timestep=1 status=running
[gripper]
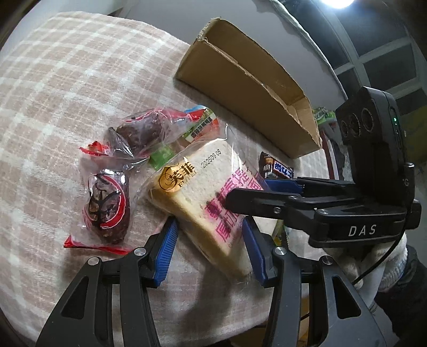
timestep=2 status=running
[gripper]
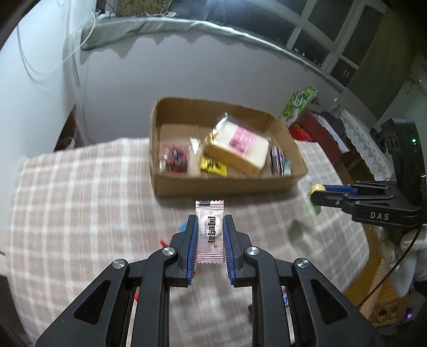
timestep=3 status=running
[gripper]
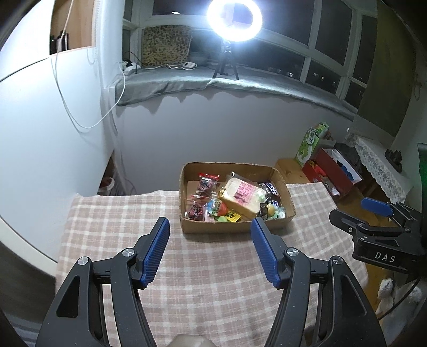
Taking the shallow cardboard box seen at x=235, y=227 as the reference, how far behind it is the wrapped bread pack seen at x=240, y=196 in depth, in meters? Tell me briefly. Roughly 0.054 m.
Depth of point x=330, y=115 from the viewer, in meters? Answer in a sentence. That's 0.801 m.
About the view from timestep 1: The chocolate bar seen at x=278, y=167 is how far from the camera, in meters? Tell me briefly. Depth: 0.211 m.
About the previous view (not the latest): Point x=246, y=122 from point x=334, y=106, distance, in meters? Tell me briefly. Straight line: 1.154 m.
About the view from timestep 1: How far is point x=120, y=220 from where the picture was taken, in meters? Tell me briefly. Somewhere near 0.086 m.
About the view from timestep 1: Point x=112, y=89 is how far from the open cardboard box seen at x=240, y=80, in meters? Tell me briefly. Straight line: 0.138 m.
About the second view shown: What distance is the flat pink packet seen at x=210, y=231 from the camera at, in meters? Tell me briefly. Looks like 0.118 m.
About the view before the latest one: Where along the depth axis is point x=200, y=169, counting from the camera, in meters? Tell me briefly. Approximately 0.265 m.
